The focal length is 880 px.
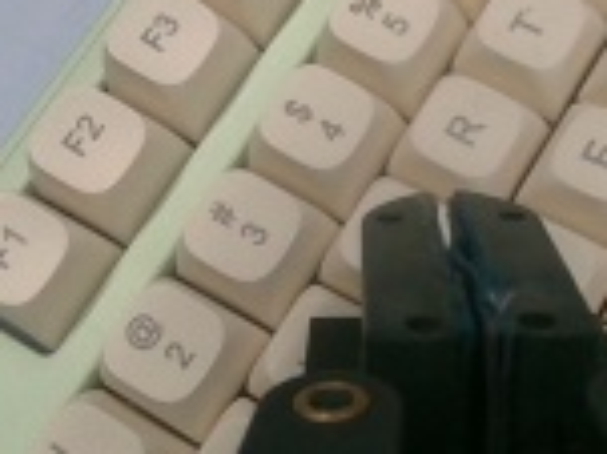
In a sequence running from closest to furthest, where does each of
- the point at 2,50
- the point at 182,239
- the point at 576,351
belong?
the point at 576,351
the point at 182,239
the point at 2,50

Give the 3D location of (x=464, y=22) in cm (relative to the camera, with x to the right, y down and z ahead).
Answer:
(2.5, -3.1, 13.3)

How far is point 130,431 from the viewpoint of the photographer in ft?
0.373

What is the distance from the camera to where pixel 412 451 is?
8.1cm

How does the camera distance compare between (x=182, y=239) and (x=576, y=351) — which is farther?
(x=182, y=239)

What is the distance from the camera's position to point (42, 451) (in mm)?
114

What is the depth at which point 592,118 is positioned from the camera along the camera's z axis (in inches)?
4.71

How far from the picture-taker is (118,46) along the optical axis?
13.4 centimetres

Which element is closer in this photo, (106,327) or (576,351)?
(576,351)

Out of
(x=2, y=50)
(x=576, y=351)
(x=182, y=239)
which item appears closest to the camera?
(x=576, y=351)

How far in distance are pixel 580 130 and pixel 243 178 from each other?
47 millimetres

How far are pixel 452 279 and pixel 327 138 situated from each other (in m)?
0.040

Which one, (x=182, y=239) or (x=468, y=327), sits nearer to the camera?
(x=468, y=327)

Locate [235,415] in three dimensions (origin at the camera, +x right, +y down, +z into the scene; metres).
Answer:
(-0.009, 0.025, 0.115)

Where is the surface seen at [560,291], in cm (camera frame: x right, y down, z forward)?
(2.5, 0.6, 8.4)

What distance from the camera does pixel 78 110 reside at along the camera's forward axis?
0.131 metres

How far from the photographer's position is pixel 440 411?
8.1 cm

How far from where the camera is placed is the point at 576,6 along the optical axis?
0.417 feet

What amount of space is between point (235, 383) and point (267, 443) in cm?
4.7

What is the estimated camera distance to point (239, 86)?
138mm

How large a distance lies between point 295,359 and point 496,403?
3.9 centimetres

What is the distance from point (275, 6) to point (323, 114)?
0.92 inches

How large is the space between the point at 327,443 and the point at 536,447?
2.3 cm
